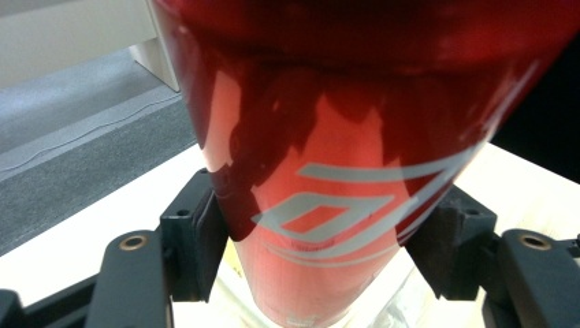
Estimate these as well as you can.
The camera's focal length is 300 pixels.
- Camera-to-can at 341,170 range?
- 4.7 centimetres
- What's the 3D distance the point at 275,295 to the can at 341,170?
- 6.0 centimetres
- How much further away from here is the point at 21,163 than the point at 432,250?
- 123.5 centimetres
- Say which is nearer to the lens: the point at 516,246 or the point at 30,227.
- The point at 516,246
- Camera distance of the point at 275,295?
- 9.0 centimetres
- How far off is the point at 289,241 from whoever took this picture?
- 6.5 centimetres
